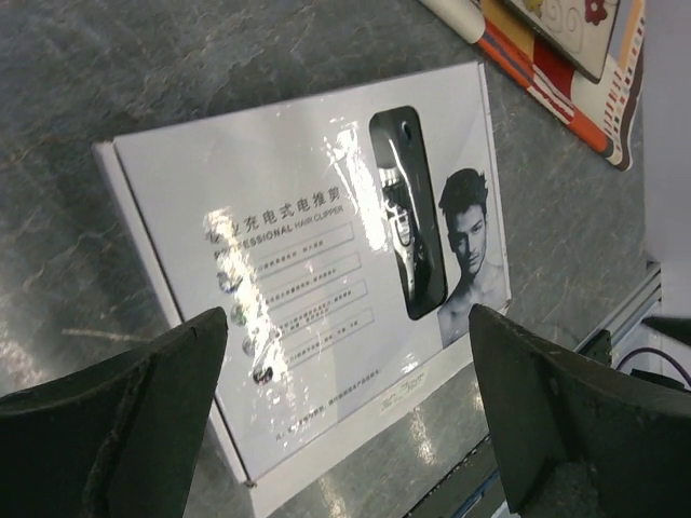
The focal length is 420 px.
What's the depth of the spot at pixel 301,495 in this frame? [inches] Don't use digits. fourteen inches
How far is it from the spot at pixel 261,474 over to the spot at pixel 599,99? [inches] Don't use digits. twenty-three inches
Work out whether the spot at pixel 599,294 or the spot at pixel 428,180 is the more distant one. the spot at pixel 599,294
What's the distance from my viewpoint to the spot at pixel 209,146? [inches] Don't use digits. eight inches
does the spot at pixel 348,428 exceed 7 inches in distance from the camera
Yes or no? yes
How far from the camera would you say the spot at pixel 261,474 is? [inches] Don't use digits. ten inches
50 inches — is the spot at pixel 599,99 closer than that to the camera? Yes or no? yes
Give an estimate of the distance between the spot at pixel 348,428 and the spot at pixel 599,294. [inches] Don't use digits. twenty inches
